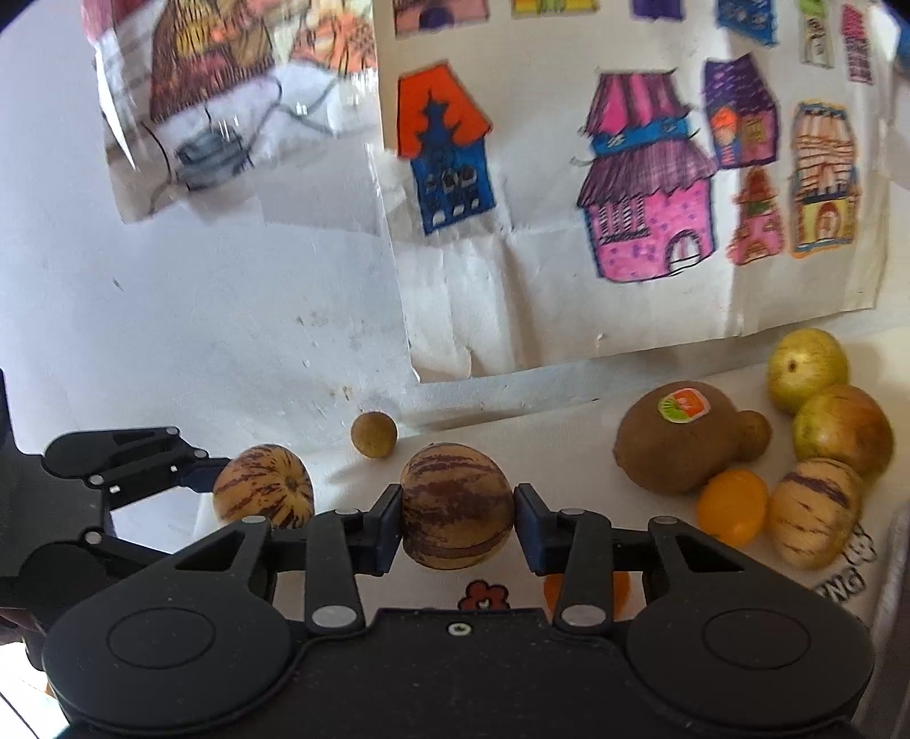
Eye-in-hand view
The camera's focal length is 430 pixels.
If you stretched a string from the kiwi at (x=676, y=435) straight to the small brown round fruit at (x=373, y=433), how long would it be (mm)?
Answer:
Approx. 156 mm.
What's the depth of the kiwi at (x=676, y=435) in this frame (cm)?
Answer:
Approx. 16.2 cm.
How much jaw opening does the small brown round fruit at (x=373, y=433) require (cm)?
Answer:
Approx. 2.7 cm.
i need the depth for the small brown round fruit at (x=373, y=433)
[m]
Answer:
Approx. 0.233 m.
